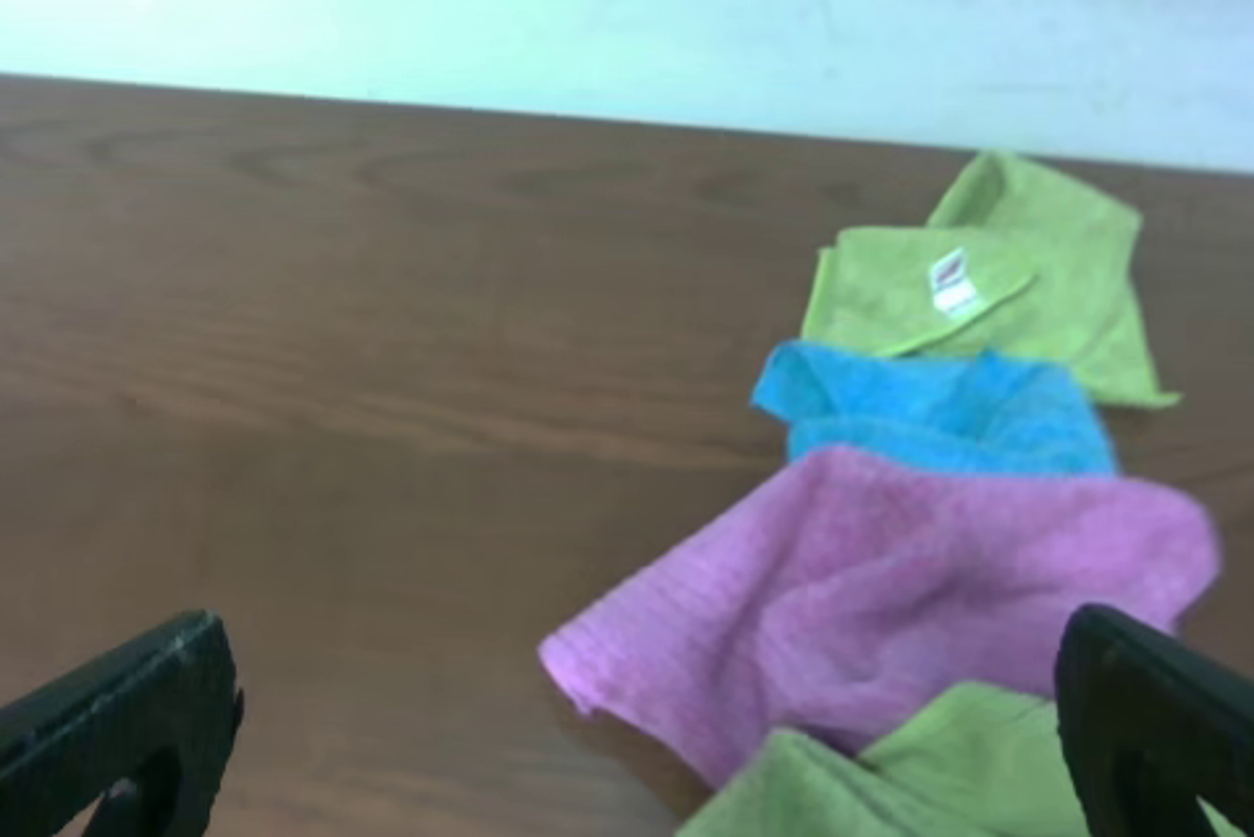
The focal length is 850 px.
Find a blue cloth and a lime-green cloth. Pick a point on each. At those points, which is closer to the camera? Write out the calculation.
Blue cloth: at (853, 392), depth ≈ 41.6 cm
Lime-green cloth: at (964, 777), depth ≈ 25.8 cm
Depths: 25.8 < 41.6
Closer: lime-green cloth
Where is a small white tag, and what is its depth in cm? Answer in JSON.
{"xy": [950, 287], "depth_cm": 45.3}
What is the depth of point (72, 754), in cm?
6.9
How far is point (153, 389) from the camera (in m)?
0.43
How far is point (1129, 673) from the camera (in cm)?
8.2
